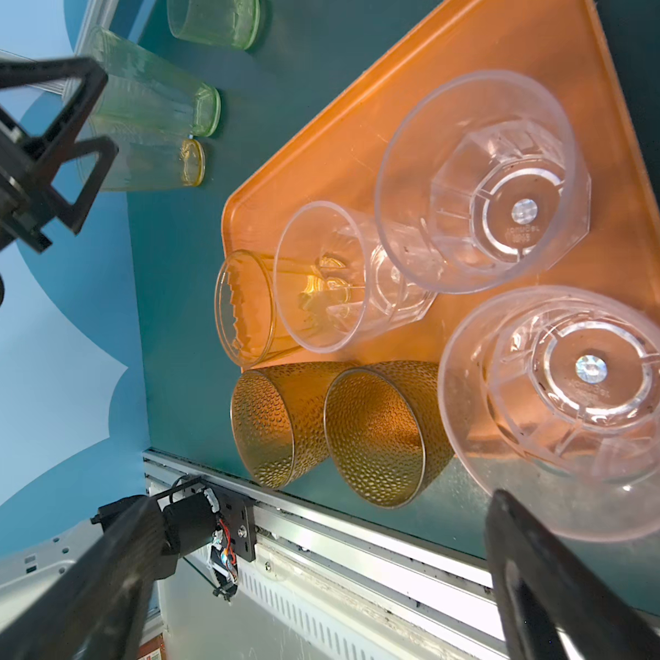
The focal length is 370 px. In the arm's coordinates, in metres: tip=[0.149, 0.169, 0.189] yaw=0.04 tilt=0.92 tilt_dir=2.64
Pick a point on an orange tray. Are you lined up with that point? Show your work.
Orange tray: pixel (544, 39)
Spot straight below the gripper: (528, 394)
Offset right in the picture ≈ -0.004 m
Offset up in the picture ≈ 0.183 m
Picture right, in the arm's axes = (cos(yaw), sin(yaw)) = (cos(0.04), sin(0.04)) = (0.999, 0.040)
Picture up, in the arm's axes = (-sin(yaw), cos(yaw)) = (-0.040, 0.999)
Move = offset right × picture right + offset up × picture up = -0.004 × (0.999, 0.040) + 0.183 × (-0.040, 0.999) = (-0.011, 0.183) m
Target = tip + move = (0.149, 0.169) + (-0.011, 0.183) = (0.138, 0.352) m
Length of the move = √((-0.011)² + 0.183²) = 0.183 m
Lined up (within 0.02 m)? 0.183 ≥ 0.02, so no
